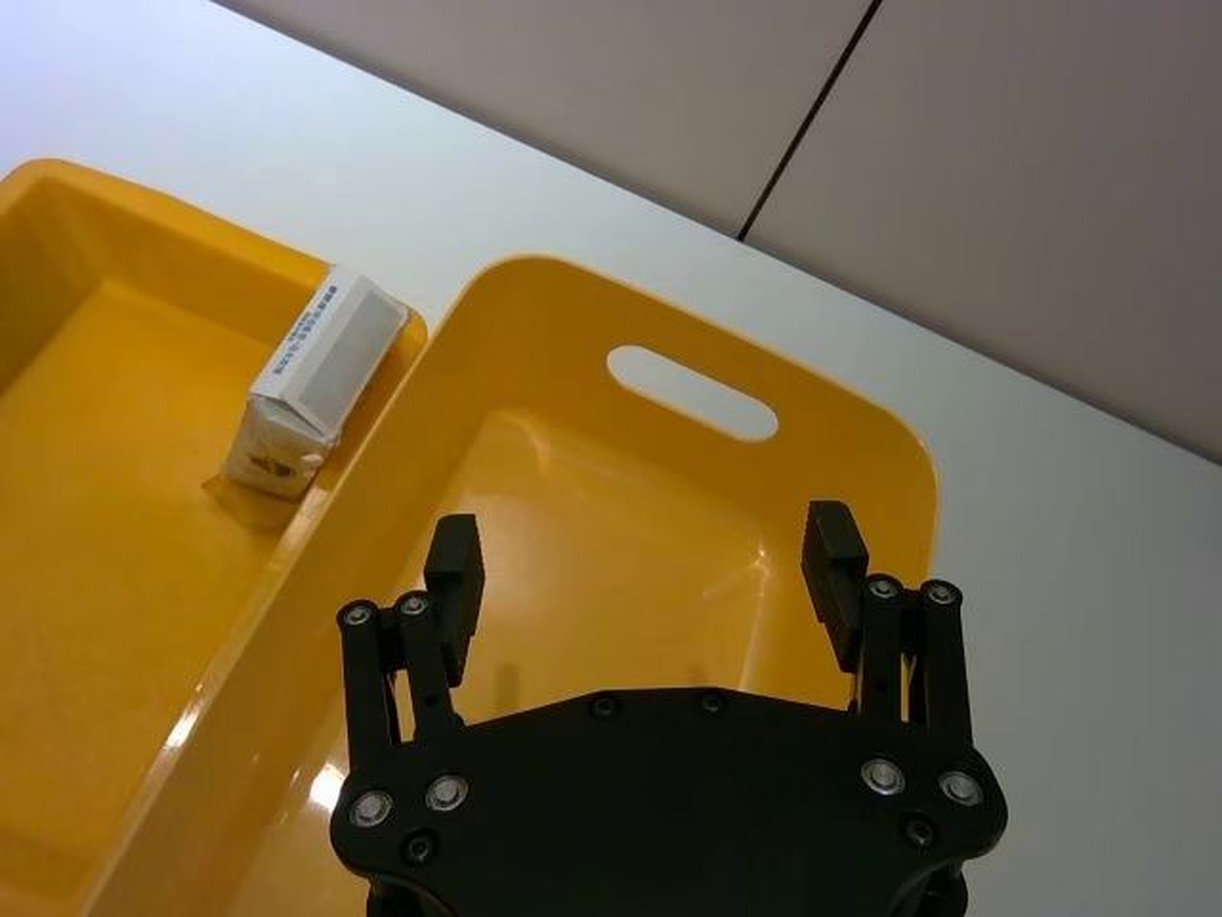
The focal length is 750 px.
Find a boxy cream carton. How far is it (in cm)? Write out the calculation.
Position in the image: (302, 396)
Edge pixels: (268, 361), (351, 408)
Apparent span = sqrt((351 - 268)**2 + (408 - 361)**2) = 95 px
Physical span ~ 3.1 cm
Distance from the camera = focal length * physical span / apparent span = 750 * 3.1 / 95 = 24.5 cm
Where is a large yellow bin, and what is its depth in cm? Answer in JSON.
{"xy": [642, 530], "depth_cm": 37.6}
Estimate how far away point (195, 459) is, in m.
0.335
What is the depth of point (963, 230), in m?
0.449
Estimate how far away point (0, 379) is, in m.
0.323
